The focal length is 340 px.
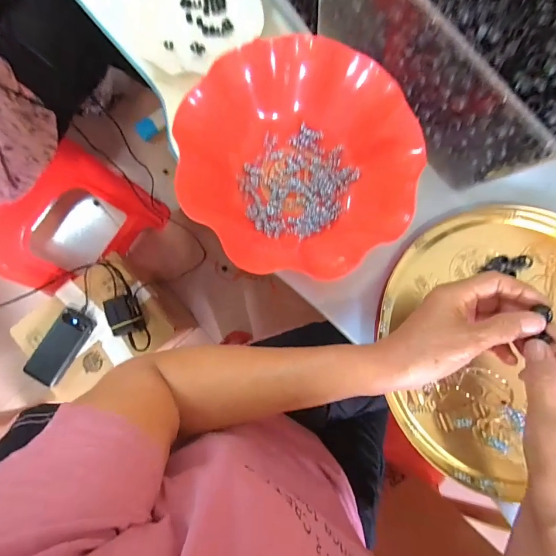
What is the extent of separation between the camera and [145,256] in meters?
0.965

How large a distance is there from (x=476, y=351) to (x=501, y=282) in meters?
0.063

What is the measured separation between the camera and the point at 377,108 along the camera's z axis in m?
0.347

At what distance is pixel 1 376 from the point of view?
3.391 feet

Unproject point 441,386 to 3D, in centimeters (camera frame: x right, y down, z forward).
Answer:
(17.1, 11.4, 36.1)

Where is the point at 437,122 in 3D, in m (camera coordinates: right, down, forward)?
(0.155, -0.152, 0.335)

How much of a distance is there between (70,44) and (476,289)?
2.370ft

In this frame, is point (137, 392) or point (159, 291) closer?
point (137, 392)

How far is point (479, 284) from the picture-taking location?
11.23 inches

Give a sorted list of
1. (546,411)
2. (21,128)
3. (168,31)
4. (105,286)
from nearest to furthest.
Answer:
1. (546,411)
2. (168,31)
3. (21,128)
4. (105,286)

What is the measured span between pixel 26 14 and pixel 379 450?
855 mm

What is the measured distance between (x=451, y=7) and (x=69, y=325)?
80.9 centimetres

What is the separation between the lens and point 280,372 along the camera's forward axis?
29.3cm

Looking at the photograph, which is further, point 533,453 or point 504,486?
point 504,486

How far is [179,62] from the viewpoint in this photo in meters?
0.466

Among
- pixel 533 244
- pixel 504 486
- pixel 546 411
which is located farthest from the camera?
pixel 533 244

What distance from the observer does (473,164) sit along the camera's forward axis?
0.342m

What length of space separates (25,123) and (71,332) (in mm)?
416

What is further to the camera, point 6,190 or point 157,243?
point 157,243

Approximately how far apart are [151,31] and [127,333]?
52.5 centimetres

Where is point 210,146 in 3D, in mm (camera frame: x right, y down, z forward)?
(-67, -132, 346)

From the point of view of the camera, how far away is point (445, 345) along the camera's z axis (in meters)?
0.269

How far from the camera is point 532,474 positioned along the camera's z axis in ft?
0.898
